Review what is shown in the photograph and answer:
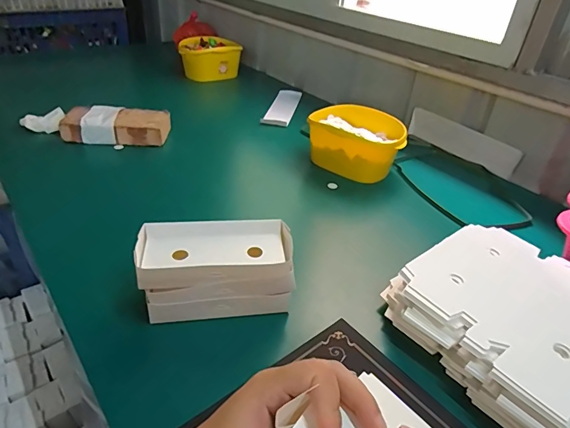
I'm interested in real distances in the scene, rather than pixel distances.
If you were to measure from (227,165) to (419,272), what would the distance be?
117.3 cm

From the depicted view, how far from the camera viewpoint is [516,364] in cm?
43.2

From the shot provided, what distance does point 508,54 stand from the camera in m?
0.795

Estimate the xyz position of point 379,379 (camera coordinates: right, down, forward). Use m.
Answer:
(0.114, 0.199, 0.486)

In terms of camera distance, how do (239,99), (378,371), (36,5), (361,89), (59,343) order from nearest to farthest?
(378,371), (59,343), (361,89), (239,99), (36,5)

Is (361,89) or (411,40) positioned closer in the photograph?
(411,40)

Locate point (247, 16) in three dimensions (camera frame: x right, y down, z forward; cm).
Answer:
(-13.8, -72.0, 147.5)

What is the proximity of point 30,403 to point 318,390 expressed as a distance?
0.720m

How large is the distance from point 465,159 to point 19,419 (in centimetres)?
107.5

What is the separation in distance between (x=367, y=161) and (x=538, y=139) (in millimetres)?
362

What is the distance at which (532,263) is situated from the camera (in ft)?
1.859

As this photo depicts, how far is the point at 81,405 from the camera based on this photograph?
0.698 m

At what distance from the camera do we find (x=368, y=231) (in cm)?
99.5

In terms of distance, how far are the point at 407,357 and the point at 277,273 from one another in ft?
0.692

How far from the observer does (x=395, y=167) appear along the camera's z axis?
925 millimetres

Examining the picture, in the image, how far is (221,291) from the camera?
0.514 m

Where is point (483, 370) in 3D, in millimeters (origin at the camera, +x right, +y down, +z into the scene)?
(215, 168, 435)

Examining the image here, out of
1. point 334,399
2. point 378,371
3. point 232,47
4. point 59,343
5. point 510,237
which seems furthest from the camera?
point 232,47

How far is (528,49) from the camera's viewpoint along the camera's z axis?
2.542 ft

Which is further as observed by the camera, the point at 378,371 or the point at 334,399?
the point at 378,371

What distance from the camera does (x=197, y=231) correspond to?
1.782 feet

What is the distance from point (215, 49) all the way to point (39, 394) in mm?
1091

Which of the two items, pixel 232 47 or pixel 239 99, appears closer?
pixel 232 47
